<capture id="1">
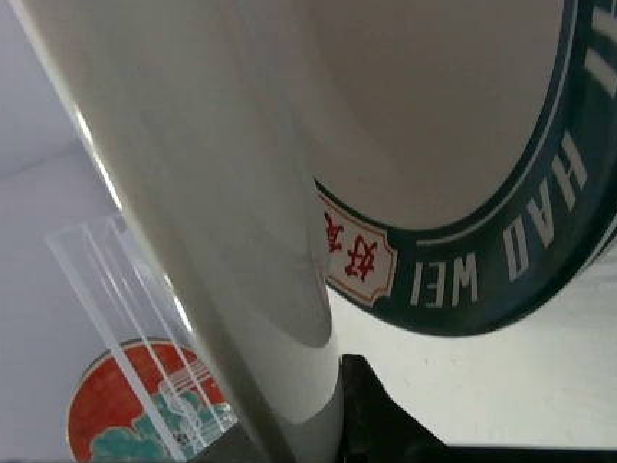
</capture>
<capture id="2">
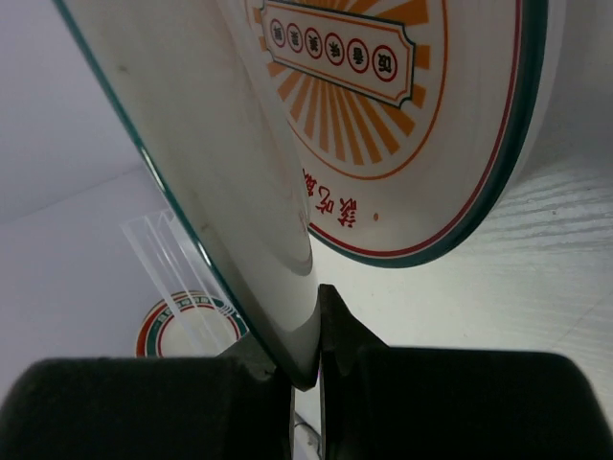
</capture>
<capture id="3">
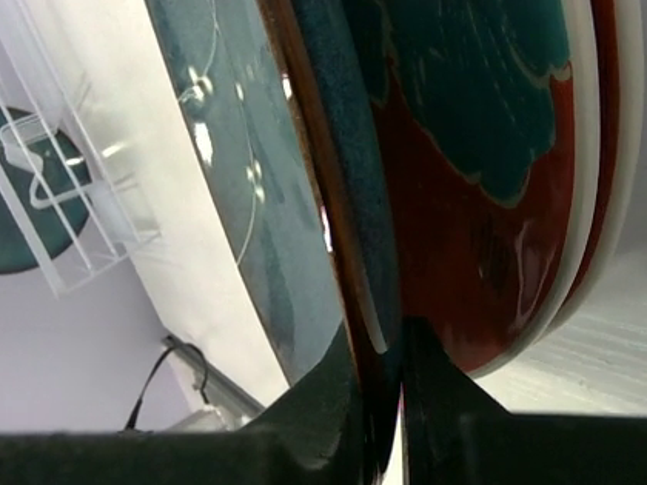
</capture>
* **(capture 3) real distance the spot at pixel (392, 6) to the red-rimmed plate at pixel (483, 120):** 1.5 inches.
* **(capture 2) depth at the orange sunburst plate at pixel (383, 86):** 5.5 inches.
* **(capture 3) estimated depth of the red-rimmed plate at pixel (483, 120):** 5.0 inches.
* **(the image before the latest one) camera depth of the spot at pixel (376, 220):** 6.7 inches.
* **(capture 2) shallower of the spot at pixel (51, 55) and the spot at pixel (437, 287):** The spot at pixel (437, 287).
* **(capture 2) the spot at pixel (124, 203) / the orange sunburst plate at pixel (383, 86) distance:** 36.5 inches.
